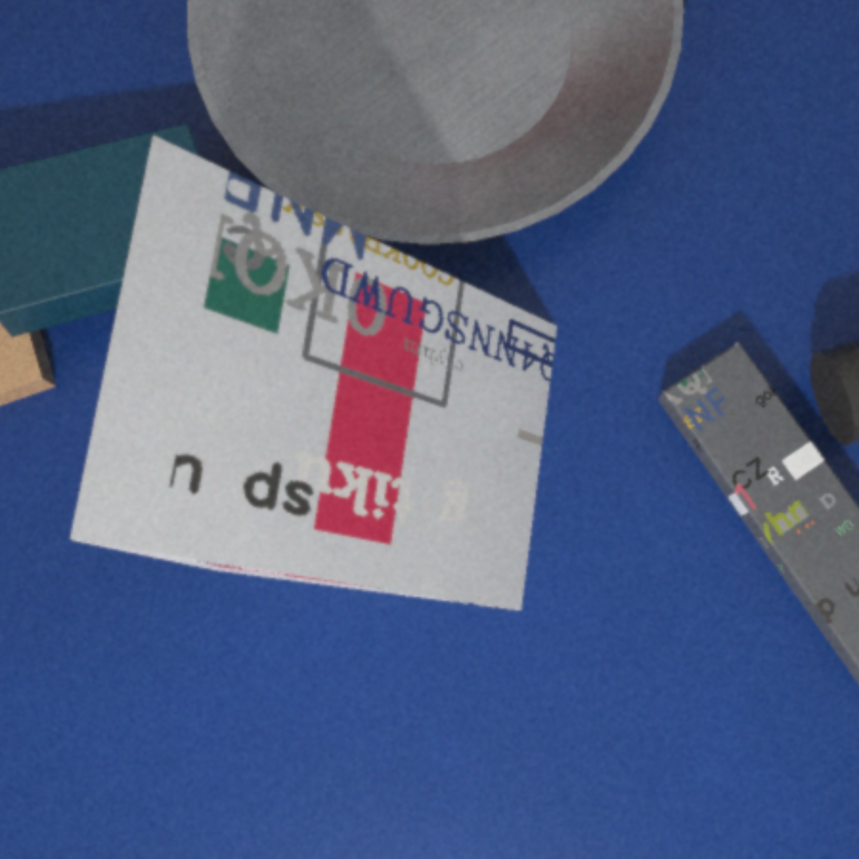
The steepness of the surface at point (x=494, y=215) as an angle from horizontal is 35°.
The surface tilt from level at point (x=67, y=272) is 10°.
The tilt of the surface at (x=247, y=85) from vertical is 54°.
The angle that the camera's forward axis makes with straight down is 11°.
